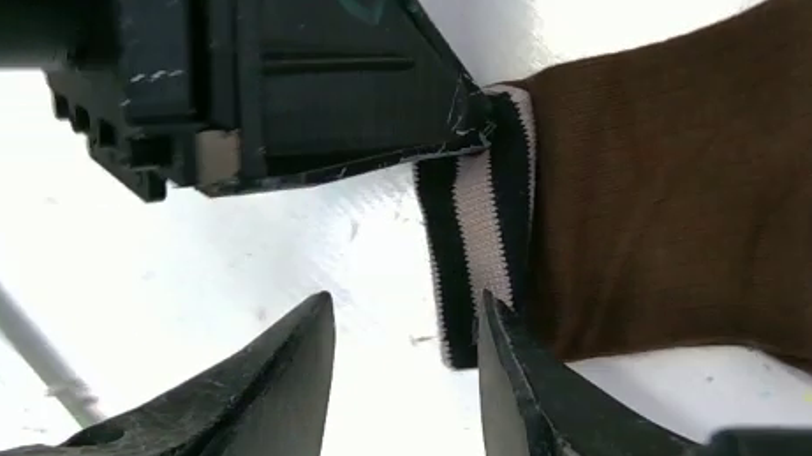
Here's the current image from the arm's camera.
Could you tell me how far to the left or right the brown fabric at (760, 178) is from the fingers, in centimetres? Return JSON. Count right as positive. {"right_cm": 8.8}
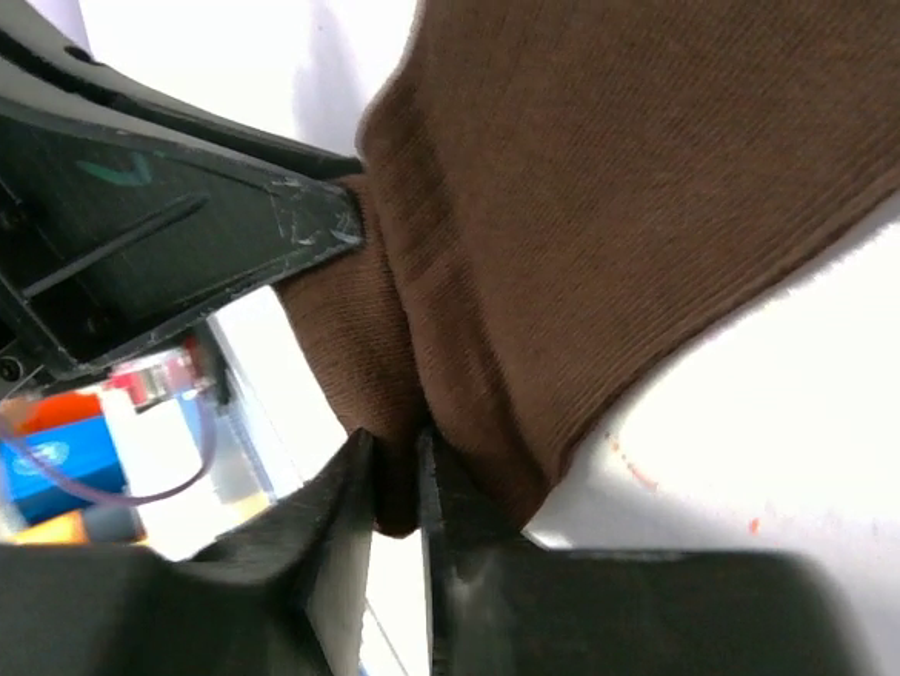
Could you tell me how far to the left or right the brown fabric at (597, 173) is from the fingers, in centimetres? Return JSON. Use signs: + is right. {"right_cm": 3.2}
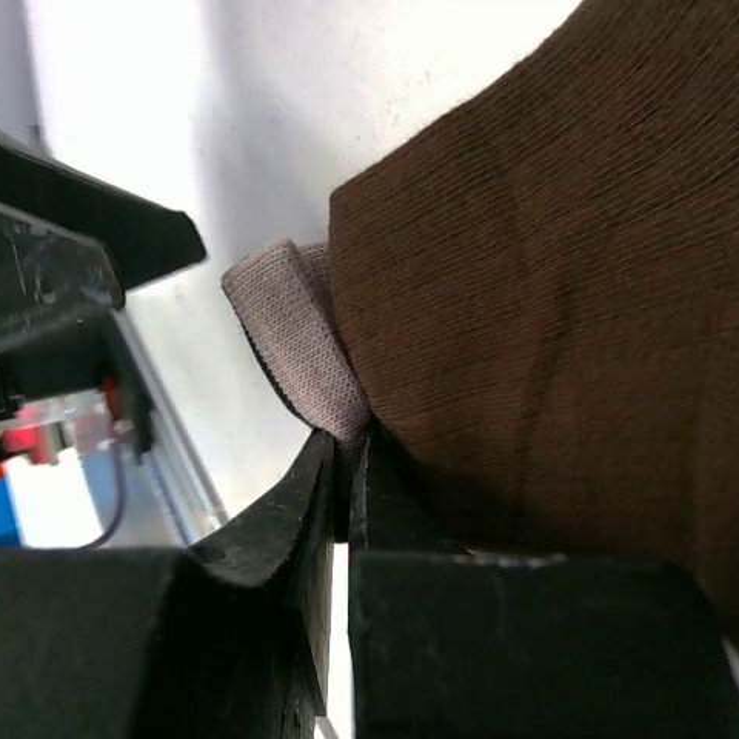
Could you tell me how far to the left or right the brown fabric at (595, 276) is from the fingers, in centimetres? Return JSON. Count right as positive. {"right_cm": 3.8}
